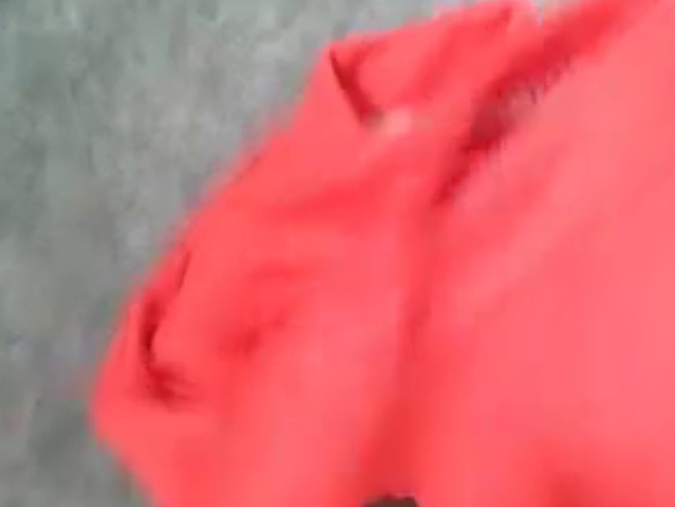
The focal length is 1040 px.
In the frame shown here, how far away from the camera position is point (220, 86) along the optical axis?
0.199 meters

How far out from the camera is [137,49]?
20.0 cm

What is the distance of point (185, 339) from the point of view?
0.638ft

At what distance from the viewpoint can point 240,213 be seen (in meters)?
0.195

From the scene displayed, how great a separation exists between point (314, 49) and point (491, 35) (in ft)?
0.108

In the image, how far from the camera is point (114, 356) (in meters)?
0.200

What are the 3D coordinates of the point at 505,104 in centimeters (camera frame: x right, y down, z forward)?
(3.1, -2.7, 19.1)

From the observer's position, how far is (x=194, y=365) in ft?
0.635

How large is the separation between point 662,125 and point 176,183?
8.9 centimetres

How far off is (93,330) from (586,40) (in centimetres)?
10.6

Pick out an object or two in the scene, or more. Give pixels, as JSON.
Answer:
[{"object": "red shirt", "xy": [517, 339]}]

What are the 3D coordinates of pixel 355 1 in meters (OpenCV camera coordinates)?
(0.004, -0.046, 0.199)

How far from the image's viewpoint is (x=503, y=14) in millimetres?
196

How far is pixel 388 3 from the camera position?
0.199 m
